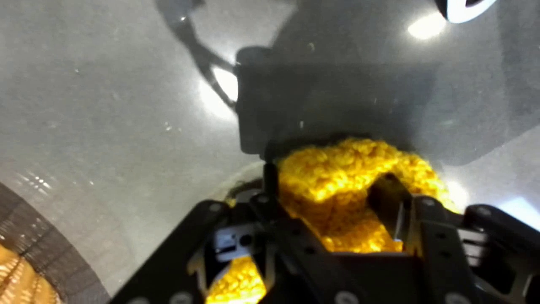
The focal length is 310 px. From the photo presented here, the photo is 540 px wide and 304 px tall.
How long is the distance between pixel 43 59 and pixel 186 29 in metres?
0.072

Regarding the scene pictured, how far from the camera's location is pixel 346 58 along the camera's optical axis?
0.143m

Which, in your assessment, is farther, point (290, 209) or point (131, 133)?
point (131, 133)

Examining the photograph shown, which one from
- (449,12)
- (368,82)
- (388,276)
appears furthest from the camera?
(368,82)

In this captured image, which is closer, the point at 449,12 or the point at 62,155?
the point at 449,12

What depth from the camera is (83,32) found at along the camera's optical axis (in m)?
0.141

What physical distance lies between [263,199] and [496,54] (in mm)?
123

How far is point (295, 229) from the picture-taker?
0.321 ft

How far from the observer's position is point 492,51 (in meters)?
0.139

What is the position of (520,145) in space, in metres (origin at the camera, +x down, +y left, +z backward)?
(-0.004, -0.131, -0.162)

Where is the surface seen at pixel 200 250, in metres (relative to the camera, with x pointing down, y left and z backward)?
(0.030, 0.021, -0.095)

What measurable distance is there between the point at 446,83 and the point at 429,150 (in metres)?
0.037

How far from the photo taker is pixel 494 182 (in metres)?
0.175

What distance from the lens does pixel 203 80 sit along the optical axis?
0.495 feet

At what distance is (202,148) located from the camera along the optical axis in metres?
0.172

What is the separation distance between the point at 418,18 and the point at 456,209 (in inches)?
3.62

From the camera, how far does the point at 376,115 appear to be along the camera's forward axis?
0.517ft

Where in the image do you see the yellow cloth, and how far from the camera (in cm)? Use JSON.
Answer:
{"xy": [337, 194], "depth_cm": 14.1}
